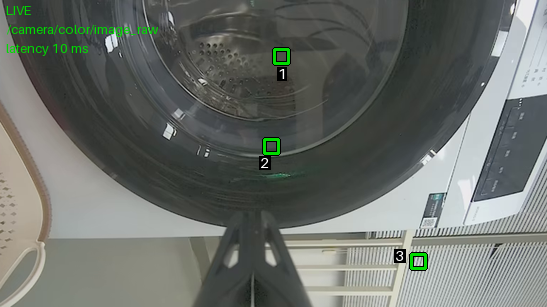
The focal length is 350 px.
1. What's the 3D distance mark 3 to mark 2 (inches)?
As the crow flies, mark 3 to mark 2 is 63.8 inches.
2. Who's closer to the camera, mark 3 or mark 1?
Out of mark 3 and mark 1, closest to the camera is mark 1.
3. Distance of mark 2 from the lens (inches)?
In this image, the depth of mark 2 is roughly 19.2 inches.
